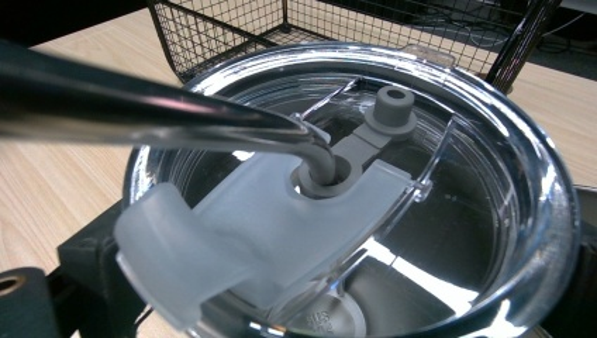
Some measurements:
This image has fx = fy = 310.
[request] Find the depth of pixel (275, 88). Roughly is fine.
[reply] approx. 0.12 meters
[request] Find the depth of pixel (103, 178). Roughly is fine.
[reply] approx. 0.28 meters
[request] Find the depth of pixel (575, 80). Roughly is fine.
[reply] approx. 0.37 meters
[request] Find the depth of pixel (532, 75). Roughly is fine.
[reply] approx. 0.38 meters
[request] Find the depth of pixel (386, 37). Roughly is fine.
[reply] approx. 0.45 meters
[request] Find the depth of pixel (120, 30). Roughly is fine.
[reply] approx. 0.48 meters
